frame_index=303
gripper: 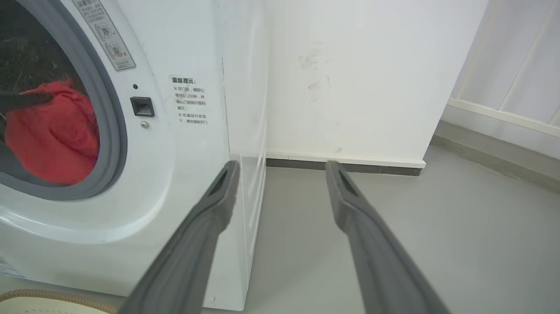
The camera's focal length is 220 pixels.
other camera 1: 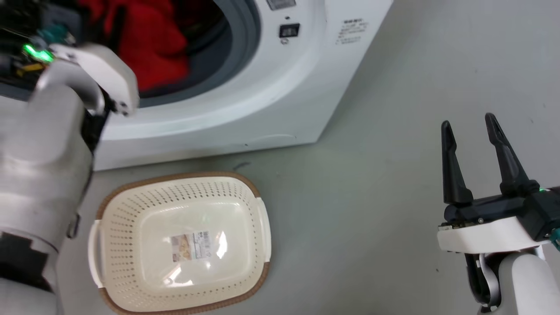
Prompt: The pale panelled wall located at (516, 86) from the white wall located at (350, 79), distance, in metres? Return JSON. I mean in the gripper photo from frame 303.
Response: {"value_m": 1.011}

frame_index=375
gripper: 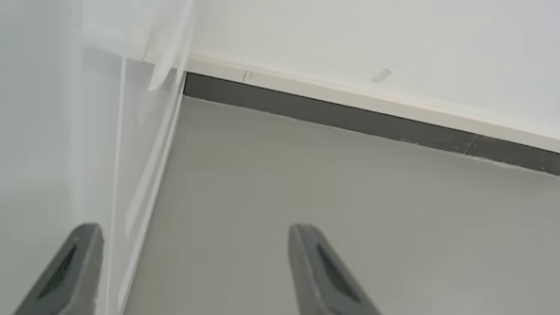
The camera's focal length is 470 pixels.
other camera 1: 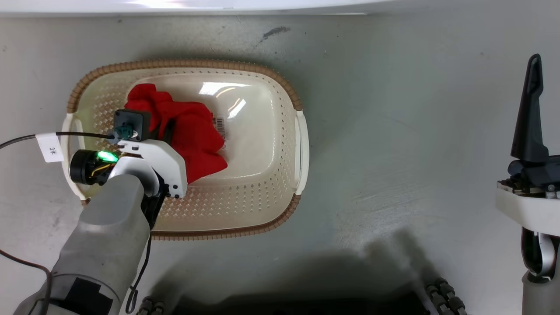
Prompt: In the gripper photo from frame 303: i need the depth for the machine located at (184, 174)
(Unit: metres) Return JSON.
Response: {"value_m": 0.271}

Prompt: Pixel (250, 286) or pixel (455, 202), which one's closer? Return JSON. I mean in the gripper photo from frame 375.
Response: {"value": "pixel (250, 286)"}

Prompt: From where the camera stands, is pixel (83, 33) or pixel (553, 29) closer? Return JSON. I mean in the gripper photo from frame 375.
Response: {"value": "pixel (83, 33)"}

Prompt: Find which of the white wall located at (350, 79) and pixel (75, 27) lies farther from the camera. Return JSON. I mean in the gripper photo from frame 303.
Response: {"value": "white wall located at (350, 79)"}

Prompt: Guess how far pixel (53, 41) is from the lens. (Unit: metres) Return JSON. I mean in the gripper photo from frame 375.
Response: {"value_m": 0.124}

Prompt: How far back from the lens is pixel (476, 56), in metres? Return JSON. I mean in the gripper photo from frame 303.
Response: {"value_m": 1.125}

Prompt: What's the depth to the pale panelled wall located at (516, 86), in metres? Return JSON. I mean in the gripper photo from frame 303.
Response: {"value_m": 1.053}

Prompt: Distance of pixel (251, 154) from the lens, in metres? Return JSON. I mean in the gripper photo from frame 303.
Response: {"value_m": 0.418}

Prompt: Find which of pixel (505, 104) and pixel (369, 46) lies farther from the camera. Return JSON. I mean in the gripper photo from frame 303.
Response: {"value": "pixel (505, 104)"}

